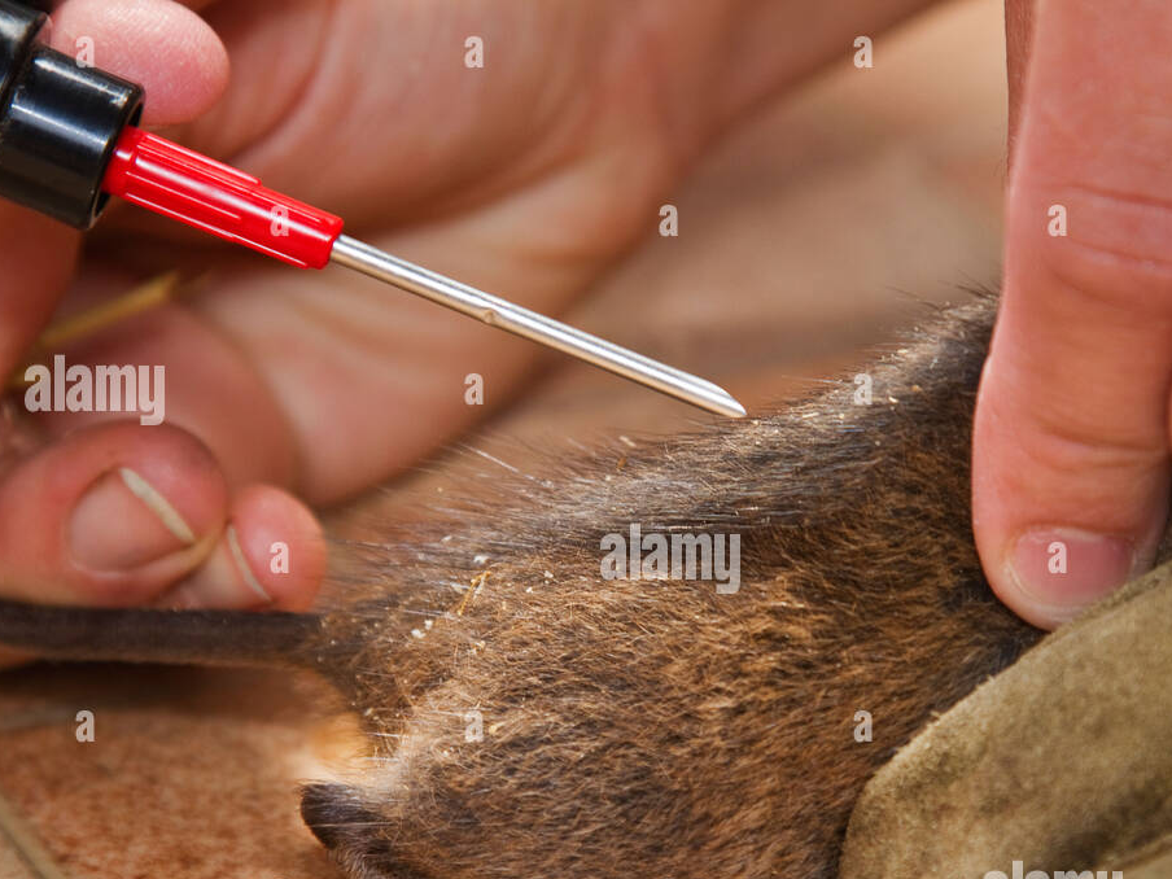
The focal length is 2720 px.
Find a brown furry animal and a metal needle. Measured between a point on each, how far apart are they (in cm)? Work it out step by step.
Brown furry animal: at (641, 677), depth ~ 20.5 cm
Metal needle: at (534, 327), depth ~ 19.6 cm
Offset across the image ~ 2.6 cm
Depth offset = 20.5 - 19.6 = 0.9 cm
Straight-line distance = sqrt(offset across the image**2 + depth offset**2) = sqrt(2.6**2 + 0.9**2) = 2.8 cm
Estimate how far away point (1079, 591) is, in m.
0.20
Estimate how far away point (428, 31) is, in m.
0.29
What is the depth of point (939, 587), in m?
0.21
